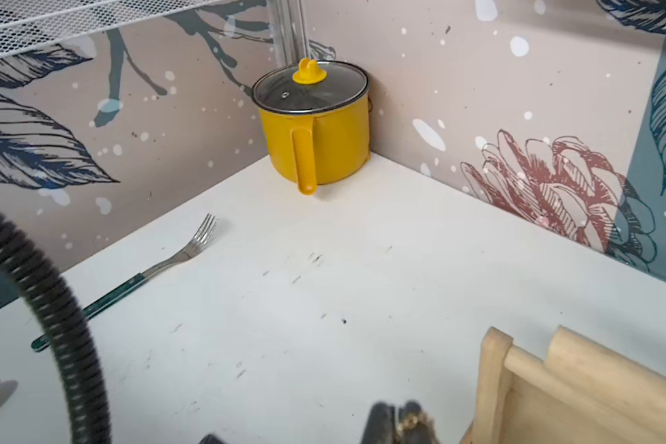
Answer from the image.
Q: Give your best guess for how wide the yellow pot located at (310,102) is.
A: That'd be about 15.0 centimeters.
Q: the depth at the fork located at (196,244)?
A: The camera is 58.6 centimeters from the fork located at (196,244).
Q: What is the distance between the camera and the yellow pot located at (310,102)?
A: About 62.3 centimeters.
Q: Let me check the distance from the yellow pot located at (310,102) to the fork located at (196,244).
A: Approximately 22.5 centimeters.
